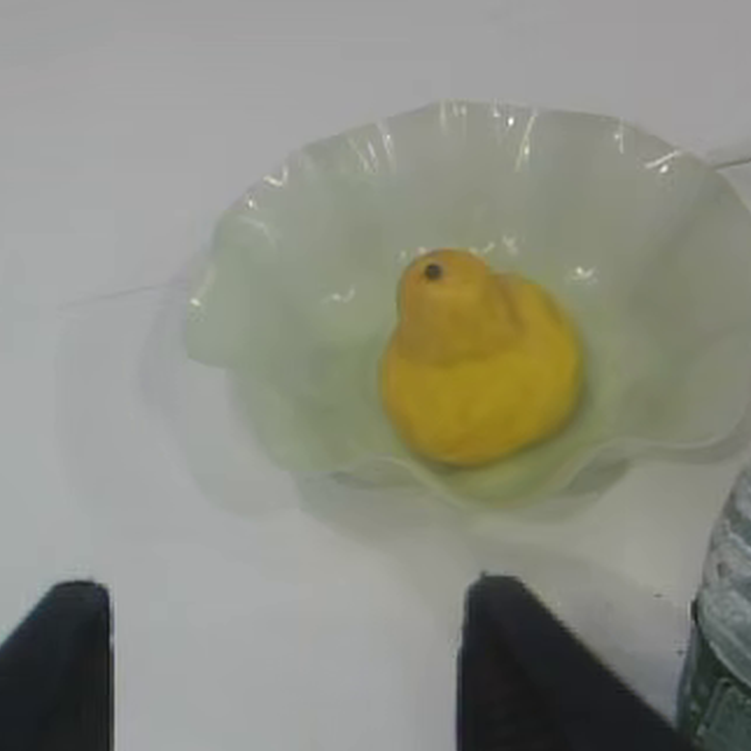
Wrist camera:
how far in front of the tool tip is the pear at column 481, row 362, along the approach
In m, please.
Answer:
0.269
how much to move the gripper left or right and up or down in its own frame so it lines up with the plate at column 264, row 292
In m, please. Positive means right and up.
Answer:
-0.004, -0.073
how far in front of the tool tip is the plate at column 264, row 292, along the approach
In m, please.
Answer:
0.355
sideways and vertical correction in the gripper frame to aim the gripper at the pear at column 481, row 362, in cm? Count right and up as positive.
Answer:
+7.2, -7.1
